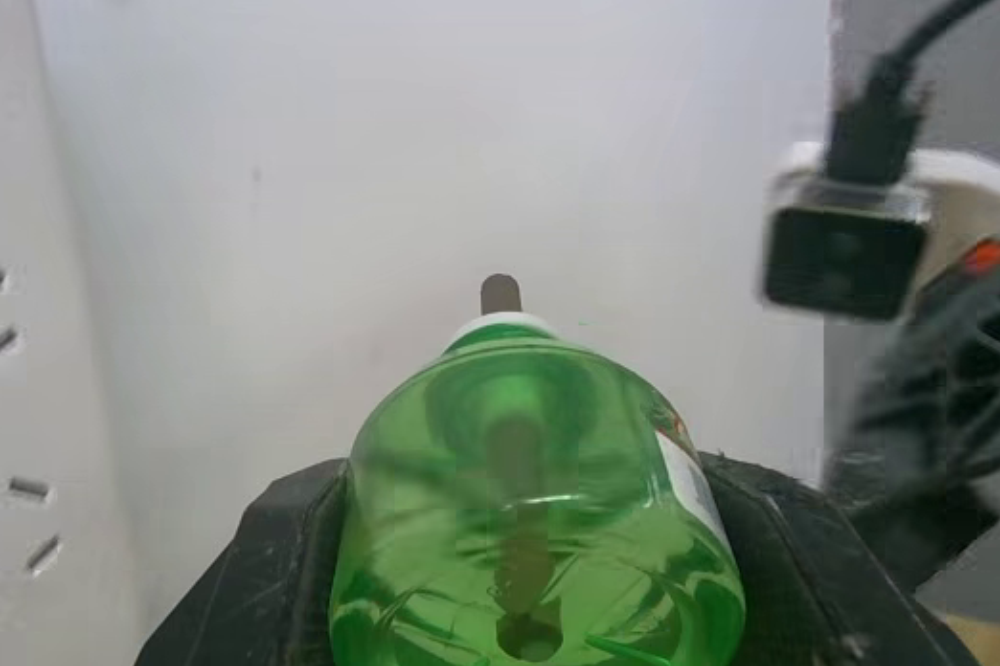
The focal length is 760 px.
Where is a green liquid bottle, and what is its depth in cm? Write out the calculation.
Position in the image: (539, 588)
Endpoints: (348, 508), (735, 562)
Apparent size = sqrt((735 - 348)**2 + (562 - 508)**2) = 391 px
Real size ~ 3.9 cm
Depth = focal length * real size / apparent size = 760 * 3.9 / 391 = 7.6 cm
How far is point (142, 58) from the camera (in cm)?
19.1
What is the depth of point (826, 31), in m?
0.590
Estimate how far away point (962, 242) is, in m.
0.182
